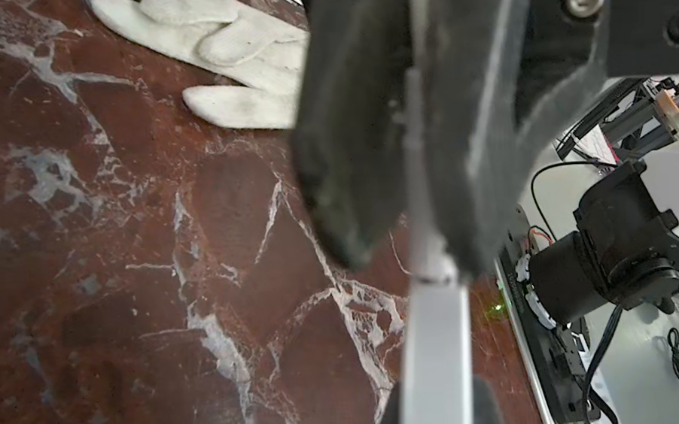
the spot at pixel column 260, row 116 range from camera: 0.333 m
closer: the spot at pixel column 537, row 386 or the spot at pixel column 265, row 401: the spot at pixel column 265, row 401
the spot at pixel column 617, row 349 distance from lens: 0.539 m
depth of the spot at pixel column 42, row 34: 0.270 m
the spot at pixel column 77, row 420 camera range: 0.211 m
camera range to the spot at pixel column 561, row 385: 0.414 m
